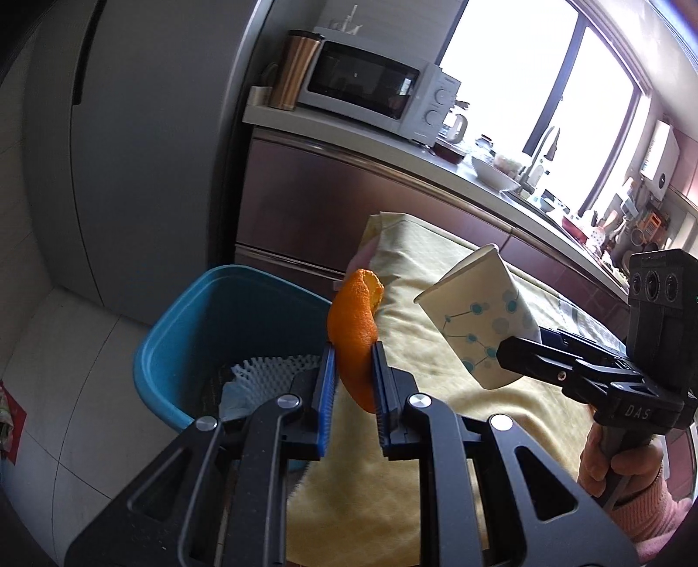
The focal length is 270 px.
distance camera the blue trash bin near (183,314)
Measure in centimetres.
23.7 cm

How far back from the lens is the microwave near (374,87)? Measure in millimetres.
585 mm

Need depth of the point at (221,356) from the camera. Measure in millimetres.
342 mm

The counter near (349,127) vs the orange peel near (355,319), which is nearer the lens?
the orange peel

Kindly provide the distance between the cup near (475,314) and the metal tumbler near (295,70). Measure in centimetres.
60.4 cm

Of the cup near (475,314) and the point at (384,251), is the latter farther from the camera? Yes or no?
yes

